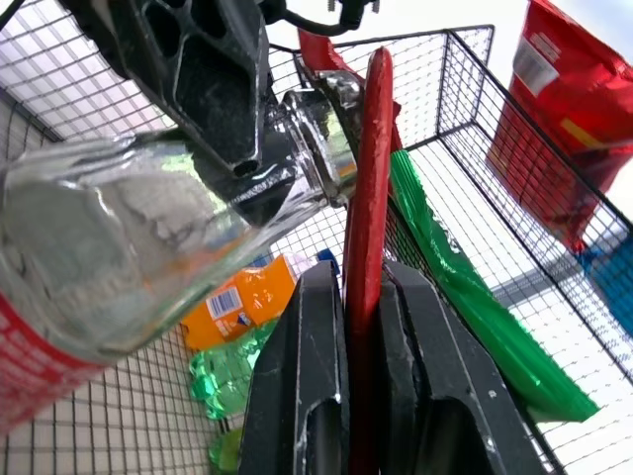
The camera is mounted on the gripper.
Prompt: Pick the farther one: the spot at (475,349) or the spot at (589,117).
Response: the spot at (589,117)

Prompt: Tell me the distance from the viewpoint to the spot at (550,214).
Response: 354 millimetres

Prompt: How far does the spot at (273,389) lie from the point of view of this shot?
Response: 61 millimetres

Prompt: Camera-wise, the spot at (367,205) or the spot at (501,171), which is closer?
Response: the spot at (367,205)

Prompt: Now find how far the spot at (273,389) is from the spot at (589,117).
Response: 313 millimetres

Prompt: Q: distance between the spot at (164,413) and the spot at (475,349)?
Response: 313 millimetres

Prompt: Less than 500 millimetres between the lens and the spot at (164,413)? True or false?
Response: true

